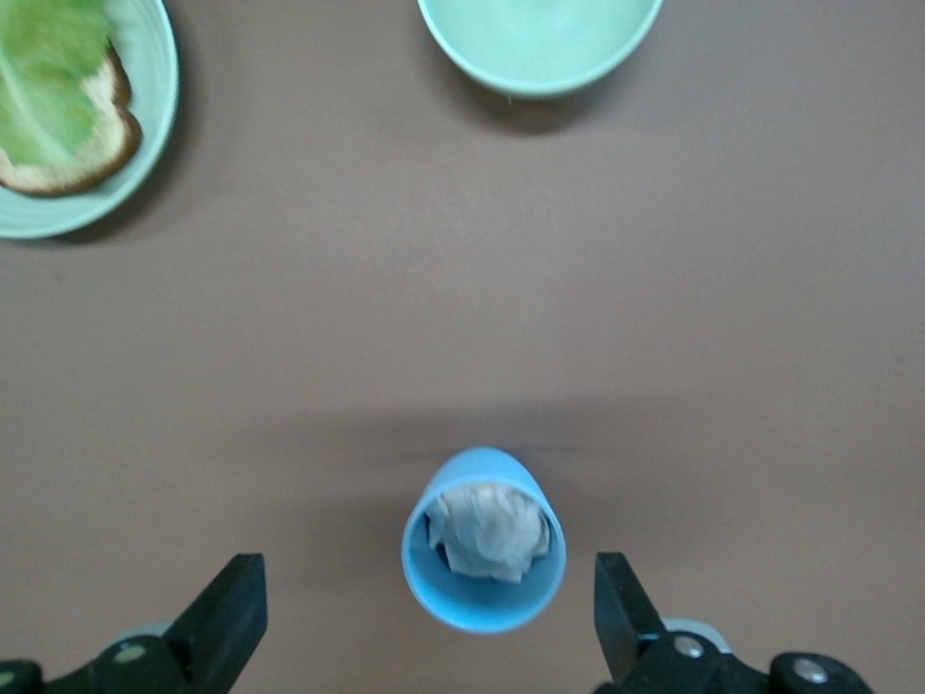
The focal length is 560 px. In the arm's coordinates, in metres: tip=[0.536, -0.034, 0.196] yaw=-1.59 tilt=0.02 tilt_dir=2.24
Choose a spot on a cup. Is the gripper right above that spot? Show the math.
Cup: at (477, 606)
Where the gripper would land: (457, 416)
Offset right in the picture ≈ 0.012 m
Offset up in the picture ≈ -0.081 m
Picture right, in the arm's axes = (cos(yaw), sin(yaw)) = (cos(-1.59), sin(-1.59)) = (-0.019, -1.000)
Picture up, in the arm's axes = (-sin(yaw), cos(yaw)) = (1.000, -0.019)
Move = offset right · picture right + offset up · picture up = 0.012 · (-0.019, -1.000) + (-0.081) · (1.000, -0.019) = (-0.081, -0.010) m
New position = tip + move = (0.536, -0.034) + (-0.081, -0.010) = (0.455, -0.044) m
Distance to move = √((-0.081)² + (-0.010)²) = 0.082 m
Lined up (within 0.02 m)? 0.082 ≥ 0.02, so no
